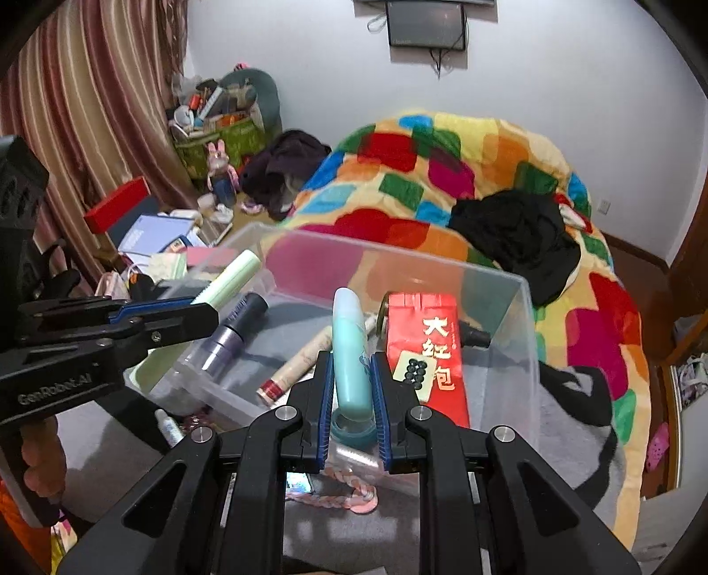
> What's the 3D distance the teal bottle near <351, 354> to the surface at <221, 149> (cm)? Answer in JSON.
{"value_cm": 117.1}
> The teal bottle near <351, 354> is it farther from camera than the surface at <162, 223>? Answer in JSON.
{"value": false}
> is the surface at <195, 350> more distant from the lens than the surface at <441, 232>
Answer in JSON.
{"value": false}
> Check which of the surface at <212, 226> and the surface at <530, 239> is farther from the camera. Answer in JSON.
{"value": "surface at <212, 226>"}
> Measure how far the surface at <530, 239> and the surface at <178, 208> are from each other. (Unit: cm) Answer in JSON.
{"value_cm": 188.7}
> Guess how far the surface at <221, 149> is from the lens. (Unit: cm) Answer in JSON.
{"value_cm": 94.4}
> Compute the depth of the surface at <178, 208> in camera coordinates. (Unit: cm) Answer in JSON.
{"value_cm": 150.6}
